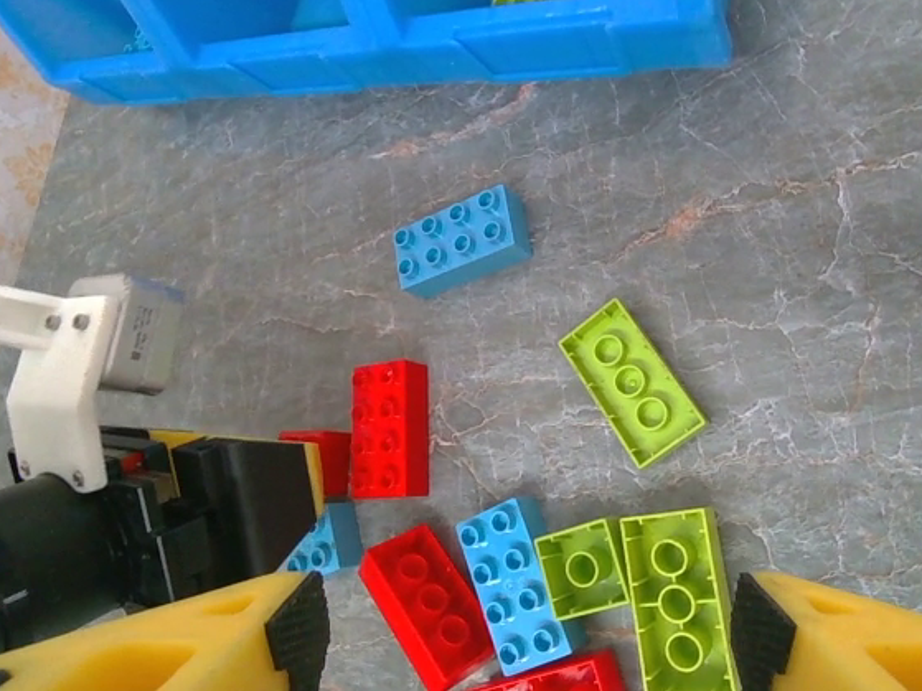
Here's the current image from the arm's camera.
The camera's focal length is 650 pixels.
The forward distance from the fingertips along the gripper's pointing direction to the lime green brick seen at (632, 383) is 164 mm.
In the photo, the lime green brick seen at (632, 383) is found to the right of the gripper.
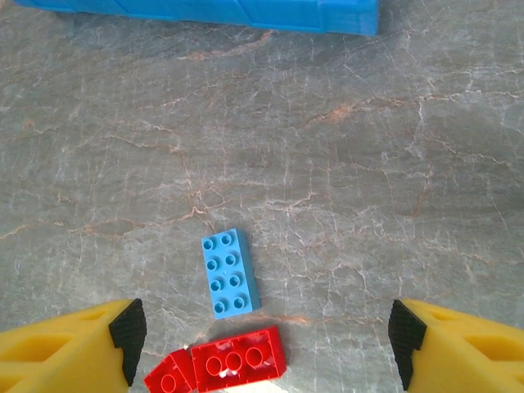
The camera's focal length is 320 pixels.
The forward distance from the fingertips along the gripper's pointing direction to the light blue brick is 125 mm.
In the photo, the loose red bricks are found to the left of the gripper.
